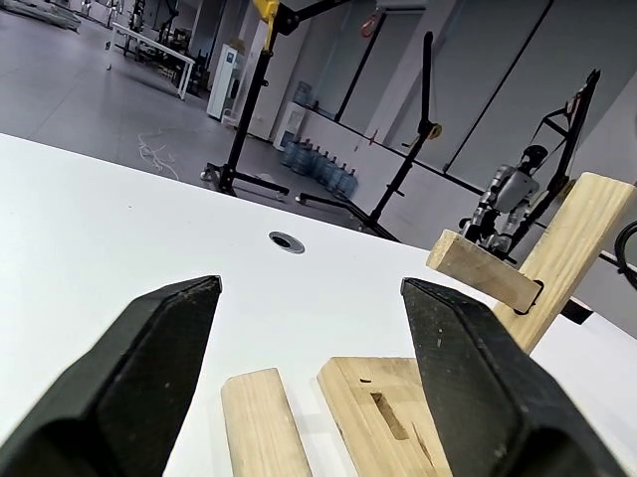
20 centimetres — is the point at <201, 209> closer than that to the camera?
no
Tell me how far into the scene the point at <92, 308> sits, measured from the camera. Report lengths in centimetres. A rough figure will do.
about 22 centimetres
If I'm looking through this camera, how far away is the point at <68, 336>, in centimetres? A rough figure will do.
about 19 centimetres
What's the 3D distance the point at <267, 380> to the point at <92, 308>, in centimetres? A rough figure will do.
about 14 centimetres
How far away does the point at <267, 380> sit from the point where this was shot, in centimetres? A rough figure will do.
about 20 centimetres
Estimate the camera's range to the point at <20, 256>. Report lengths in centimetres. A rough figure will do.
about 22 centimetres
